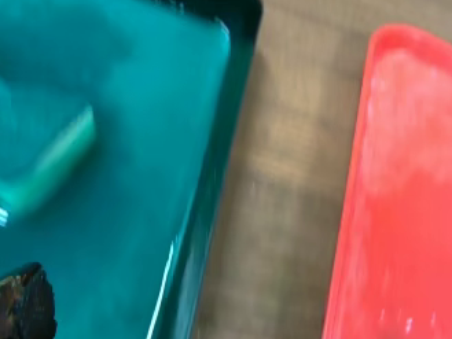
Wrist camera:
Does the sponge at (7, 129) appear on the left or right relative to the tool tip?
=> Left, as far as I can tell.
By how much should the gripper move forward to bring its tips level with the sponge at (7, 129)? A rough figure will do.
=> 0.09 metres.
